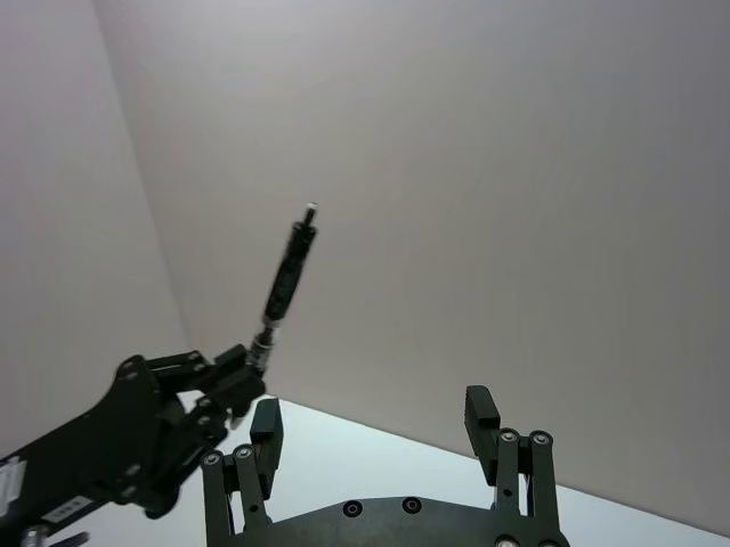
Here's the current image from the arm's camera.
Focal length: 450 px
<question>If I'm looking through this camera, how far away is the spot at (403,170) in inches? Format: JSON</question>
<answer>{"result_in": 20.5}</answer>
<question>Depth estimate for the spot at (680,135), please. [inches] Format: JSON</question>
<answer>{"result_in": 13.8}</answer>
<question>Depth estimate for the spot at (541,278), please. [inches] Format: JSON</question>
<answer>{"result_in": 18.0}</answer>
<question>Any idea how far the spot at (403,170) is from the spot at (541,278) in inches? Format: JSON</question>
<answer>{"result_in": 7.7}</answer>
